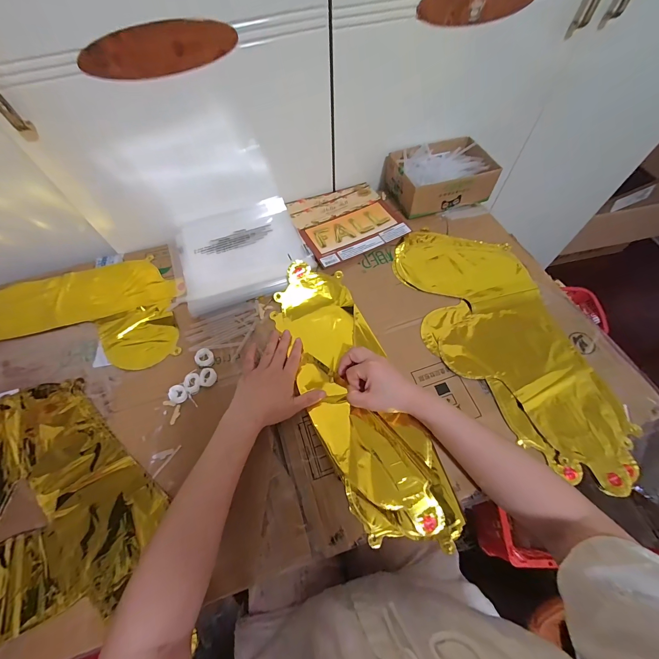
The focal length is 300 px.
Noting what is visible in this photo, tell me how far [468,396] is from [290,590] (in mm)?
377

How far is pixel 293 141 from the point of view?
21.70 inches

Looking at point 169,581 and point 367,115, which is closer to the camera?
point 169,581

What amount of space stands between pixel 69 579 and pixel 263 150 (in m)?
0.668

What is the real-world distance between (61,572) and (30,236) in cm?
55.3

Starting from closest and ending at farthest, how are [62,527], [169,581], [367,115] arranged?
1. [169,581]
2. [62,527]
3. [367,115]

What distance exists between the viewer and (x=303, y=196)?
63.9cm

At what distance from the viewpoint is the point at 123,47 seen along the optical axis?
367mm

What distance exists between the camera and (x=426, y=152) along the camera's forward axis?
597 mm

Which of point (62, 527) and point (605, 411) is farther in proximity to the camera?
point (605, 411)

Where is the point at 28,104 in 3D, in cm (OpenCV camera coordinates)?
(-39.2, -29.3, 38.8)

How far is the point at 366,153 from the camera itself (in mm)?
648

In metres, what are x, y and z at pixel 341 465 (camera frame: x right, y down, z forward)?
(0.015, 0.169, 0.371)

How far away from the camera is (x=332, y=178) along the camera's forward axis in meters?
0.624

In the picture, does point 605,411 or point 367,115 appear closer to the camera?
point 605,411

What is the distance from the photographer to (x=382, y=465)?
378mm

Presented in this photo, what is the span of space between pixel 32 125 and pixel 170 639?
612 mm

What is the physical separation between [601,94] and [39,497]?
4.584 ft

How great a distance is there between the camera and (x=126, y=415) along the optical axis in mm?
425

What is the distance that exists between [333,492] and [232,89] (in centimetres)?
60.3

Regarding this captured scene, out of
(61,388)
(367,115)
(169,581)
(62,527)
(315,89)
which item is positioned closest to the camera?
(169,581)

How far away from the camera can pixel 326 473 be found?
0.387 meters

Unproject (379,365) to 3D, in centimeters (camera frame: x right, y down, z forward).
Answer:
(6.5, 4.7, 39.1)
